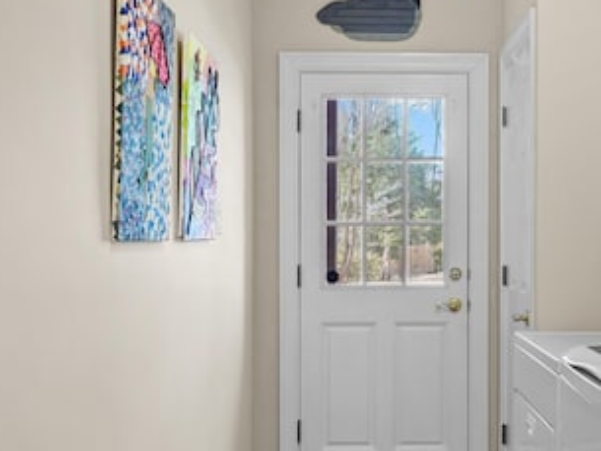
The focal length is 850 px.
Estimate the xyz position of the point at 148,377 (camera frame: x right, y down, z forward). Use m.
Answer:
(-0.38, 0.38, 2.18)

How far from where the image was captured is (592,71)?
2.96m

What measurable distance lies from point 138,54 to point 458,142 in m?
2.25

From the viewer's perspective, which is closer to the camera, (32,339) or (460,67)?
(32,339)

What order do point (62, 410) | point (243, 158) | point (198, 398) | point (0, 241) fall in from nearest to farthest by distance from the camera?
point (0, 241), point (62, 410), point (198, 398), point (243, 158)

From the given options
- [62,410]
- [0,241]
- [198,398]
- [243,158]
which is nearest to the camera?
[0,241]

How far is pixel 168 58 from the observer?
7.65 ft

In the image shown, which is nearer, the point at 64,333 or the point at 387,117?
the point at 64,333

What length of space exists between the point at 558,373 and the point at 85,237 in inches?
50.9

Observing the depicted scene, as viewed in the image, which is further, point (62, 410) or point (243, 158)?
point (243, 158)

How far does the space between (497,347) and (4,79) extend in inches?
119

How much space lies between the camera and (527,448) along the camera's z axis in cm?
264

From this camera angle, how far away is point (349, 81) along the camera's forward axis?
406 cm

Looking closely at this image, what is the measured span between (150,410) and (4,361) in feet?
2.91

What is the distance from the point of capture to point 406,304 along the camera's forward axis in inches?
157

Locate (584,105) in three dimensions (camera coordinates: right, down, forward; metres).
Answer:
(1.00, -0.42, 2.95)

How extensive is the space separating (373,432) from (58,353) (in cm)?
264

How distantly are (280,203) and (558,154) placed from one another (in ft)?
4.90

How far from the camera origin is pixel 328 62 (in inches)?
159

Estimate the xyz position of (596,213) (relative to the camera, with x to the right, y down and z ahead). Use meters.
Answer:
(1.05, -0.04, 2.94)

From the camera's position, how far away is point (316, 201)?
406 cm

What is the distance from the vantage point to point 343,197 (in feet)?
13.3

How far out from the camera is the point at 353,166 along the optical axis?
160 inches
